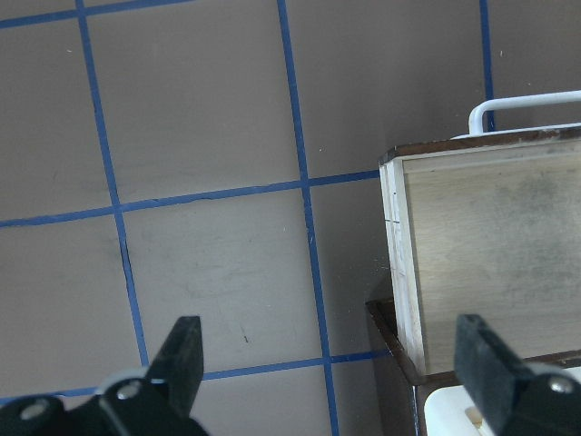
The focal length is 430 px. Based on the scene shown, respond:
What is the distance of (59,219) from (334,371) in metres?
0.406

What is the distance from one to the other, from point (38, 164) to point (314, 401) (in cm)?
46.8

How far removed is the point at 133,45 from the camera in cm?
51.1

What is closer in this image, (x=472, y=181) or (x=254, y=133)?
(x=472, y=181)

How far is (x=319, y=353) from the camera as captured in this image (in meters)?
0.562

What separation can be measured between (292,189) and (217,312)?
0.188m

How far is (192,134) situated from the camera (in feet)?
1.722

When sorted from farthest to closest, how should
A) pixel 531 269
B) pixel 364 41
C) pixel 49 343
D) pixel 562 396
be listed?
pixel 49 343 > pixel 364 41 > pixel 531 269 > pixel 562 396

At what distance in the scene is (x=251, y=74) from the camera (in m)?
0.517

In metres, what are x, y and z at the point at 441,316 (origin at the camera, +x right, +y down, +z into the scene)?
(0.144, 0.100, 0.425)

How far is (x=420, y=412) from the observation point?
0.347m

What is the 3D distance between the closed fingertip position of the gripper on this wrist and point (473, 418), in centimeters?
22.9

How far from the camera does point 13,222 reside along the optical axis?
0.535 metres

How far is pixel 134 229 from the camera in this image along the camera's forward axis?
53.8cm

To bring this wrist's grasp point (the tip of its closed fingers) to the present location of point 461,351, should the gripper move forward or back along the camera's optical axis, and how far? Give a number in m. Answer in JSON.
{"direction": "back", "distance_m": 0.022}

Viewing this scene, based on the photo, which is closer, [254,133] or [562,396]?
[562,396]

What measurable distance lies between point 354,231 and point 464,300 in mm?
165

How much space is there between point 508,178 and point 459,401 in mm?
221

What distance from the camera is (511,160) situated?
0.424m

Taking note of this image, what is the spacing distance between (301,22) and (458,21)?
190 mm

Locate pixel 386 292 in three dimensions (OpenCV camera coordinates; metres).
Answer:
(0.116, 0.099, 0.552)

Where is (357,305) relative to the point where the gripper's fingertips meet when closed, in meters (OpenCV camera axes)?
(0.067, 0.077, 0.395)

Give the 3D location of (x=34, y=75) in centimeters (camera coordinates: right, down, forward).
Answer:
(-32.0, -17.2, 51.3)

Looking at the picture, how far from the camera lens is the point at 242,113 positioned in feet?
1.715

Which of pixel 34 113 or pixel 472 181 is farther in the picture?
pixel 34 113

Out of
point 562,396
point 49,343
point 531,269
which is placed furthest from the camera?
point 49,343

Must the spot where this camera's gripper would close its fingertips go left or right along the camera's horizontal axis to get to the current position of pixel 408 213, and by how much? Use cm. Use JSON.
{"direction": "right", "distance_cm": 10.0}
